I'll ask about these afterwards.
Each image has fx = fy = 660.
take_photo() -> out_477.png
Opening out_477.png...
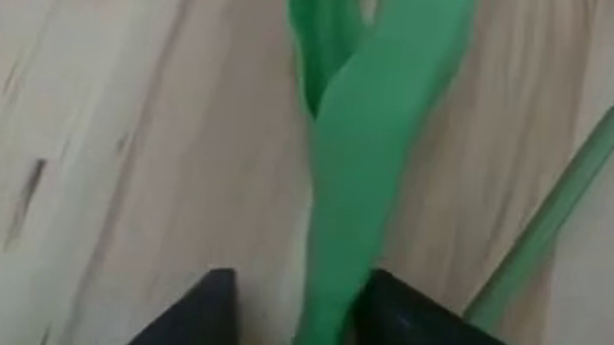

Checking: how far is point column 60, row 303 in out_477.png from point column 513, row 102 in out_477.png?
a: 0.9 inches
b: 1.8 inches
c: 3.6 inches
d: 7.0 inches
c
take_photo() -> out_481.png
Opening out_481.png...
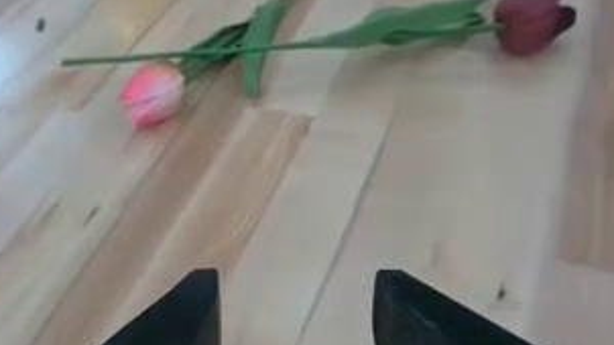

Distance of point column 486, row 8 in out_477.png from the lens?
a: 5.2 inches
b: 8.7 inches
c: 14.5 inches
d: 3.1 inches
a
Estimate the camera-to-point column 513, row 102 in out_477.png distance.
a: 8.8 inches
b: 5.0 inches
b
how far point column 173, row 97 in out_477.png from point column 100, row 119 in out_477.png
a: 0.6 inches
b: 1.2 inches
a
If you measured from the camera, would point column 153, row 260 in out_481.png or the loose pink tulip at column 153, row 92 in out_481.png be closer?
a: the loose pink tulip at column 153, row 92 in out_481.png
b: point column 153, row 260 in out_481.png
b
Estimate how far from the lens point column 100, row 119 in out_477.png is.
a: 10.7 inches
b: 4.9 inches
b
